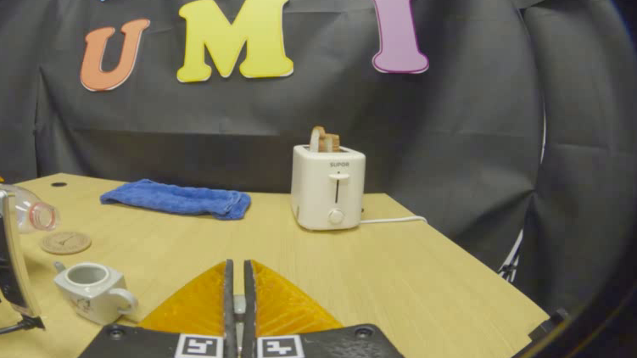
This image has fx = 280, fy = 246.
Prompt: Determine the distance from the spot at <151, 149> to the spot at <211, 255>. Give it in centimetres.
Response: 51.6 cm

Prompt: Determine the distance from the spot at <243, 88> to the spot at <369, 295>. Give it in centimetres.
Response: 63.0 cm

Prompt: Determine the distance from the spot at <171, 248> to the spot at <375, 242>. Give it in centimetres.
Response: 34.2 cm

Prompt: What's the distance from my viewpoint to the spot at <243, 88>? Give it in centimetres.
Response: 67.0 cm

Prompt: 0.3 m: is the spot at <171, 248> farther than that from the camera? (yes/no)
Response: yes

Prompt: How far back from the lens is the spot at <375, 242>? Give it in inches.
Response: 18.4 in

